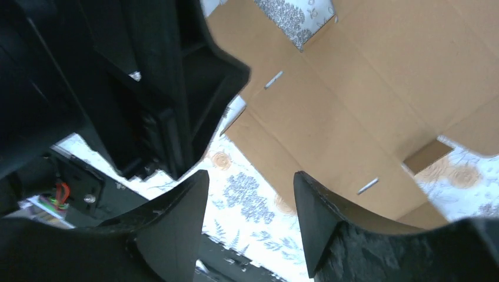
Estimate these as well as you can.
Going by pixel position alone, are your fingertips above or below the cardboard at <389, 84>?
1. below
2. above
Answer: 1
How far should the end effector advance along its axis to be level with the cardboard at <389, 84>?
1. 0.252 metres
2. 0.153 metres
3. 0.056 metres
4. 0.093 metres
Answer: 2
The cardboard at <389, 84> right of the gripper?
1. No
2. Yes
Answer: 2
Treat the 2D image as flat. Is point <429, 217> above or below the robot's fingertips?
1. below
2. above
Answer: 1
